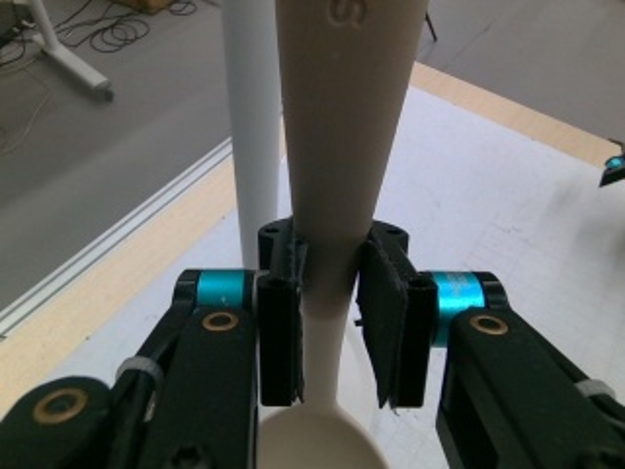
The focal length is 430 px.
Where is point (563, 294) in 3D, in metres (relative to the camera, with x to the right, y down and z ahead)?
(0.280, 0.067, 0.488)

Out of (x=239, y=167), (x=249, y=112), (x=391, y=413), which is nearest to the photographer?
(x=249, y=112)

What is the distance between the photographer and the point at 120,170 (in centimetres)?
139.8

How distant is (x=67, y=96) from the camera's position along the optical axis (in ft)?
5.25

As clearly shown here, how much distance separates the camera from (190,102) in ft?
5.38

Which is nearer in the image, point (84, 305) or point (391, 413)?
point (391, 413)

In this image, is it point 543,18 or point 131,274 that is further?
point 543,18

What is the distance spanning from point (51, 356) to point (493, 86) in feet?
6.18

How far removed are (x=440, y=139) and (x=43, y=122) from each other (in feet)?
4.92

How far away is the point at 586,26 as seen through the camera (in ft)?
7.18

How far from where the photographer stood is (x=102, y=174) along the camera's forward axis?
1.38 meters

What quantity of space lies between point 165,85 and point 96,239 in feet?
2.54

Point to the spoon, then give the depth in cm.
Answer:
[342,147], 7.6 cm

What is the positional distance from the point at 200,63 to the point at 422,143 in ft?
4.81

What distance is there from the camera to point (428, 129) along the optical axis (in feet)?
2.10

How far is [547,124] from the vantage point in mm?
684

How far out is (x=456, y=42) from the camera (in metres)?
2.02

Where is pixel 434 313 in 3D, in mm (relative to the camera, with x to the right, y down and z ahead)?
(22, 14, 78)

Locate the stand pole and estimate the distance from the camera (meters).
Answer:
(252, 118), 0.148 meters
